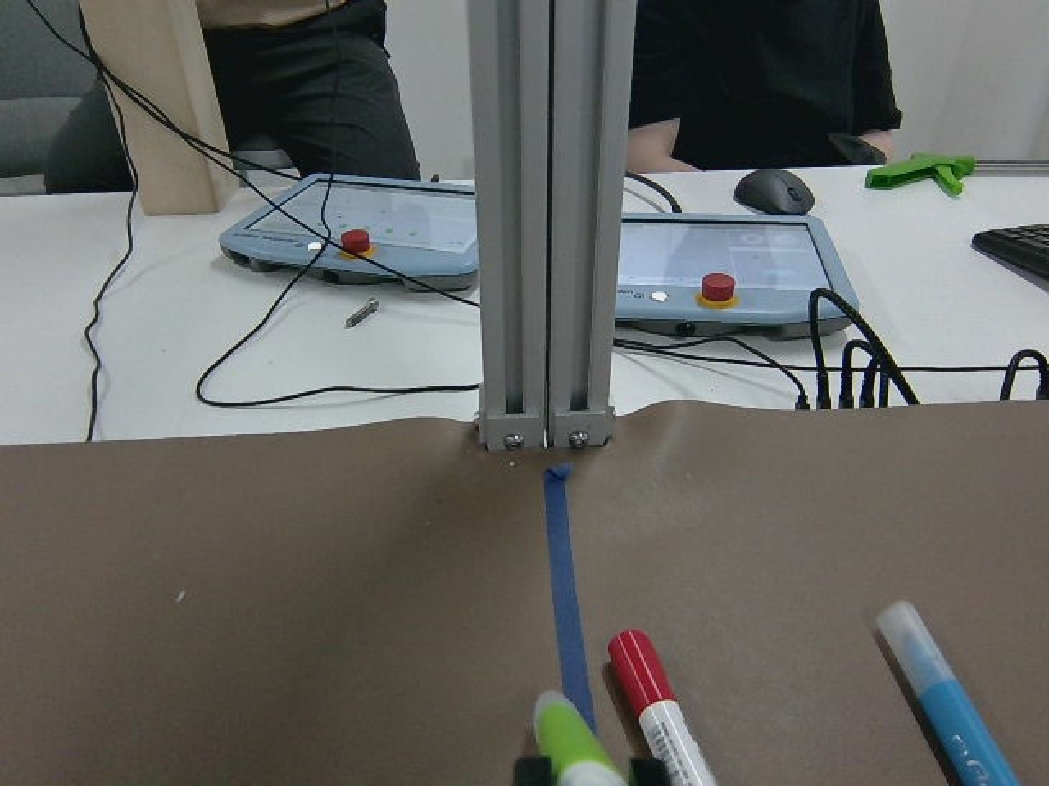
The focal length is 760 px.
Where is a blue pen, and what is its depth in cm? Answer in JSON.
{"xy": [974, 754], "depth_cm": 24.7}
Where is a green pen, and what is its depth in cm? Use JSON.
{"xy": [581, 762], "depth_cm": 17.6}
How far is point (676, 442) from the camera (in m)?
0.394
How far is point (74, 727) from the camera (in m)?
0.271
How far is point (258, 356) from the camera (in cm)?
67.9
